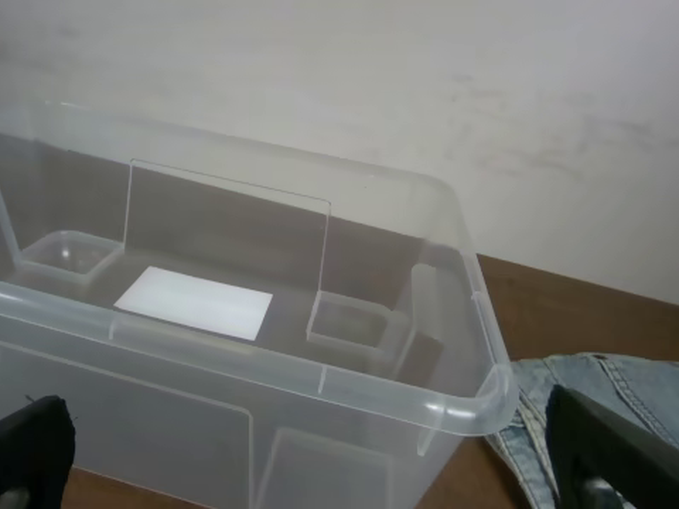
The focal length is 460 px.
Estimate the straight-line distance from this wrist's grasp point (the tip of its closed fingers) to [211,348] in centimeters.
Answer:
8.4

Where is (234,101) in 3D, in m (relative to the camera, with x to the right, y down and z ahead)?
(-0.141, -0.205, 0.601)

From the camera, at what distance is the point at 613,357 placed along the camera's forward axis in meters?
0.407

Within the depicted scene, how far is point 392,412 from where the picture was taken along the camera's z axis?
16.4 cm

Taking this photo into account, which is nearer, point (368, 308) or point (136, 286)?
point (136, 286)

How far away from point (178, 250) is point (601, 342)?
441 millimetres

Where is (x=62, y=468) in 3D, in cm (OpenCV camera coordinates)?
(-5.4, 4.2, 8.3)

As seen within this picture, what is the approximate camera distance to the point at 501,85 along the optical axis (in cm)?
54.8

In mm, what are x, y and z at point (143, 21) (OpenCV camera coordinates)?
(-257, -306, 573)

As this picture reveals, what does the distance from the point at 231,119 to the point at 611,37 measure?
0.447 m

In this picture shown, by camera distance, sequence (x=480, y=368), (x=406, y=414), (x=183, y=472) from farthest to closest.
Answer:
(x=183, y=472)
(x=480, y=368)
(x=406, y=414)

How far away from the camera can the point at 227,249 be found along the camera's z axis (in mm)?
448

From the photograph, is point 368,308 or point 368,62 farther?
point 368,62

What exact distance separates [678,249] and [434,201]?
0.386 meters

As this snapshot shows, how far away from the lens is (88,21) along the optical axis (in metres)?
0.583

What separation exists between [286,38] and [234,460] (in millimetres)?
502

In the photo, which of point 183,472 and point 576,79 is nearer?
point 183,472

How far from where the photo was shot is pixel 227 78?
589 millimetres

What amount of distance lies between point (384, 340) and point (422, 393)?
9.58 inches

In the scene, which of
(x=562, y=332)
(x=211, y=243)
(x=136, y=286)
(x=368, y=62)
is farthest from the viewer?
(x=368, y=62)

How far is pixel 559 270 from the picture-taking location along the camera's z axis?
2.075 feet

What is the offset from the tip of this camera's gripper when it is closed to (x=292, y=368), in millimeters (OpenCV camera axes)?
(-7, 7, 73)

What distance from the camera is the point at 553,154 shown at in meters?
0.572

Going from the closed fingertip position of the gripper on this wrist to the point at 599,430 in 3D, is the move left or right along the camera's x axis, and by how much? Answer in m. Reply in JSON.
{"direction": "right", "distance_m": 0.053}

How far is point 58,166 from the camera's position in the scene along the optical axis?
421mm

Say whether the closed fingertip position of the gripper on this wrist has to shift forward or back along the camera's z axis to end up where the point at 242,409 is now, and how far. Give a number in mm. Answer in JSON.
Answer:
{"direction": "forward", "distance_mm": 93}

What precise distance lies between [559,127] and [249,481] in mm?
519
